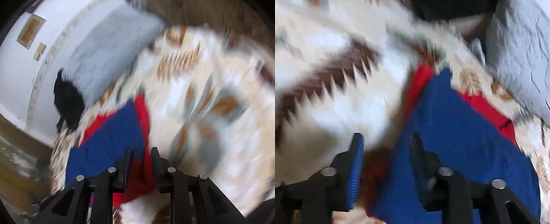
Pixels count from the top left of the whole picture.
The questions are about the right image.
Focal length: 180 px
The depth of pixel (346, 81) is 20.8 centimetres.
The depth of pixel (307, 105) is 16.3 centimetres.
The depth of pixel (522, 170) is 32.4 centimetres.
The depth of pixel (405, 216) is 13.8 centimetres.
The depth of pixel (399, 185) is 14.8 centimetres.
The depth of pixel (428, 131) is 21.6 centimetres.
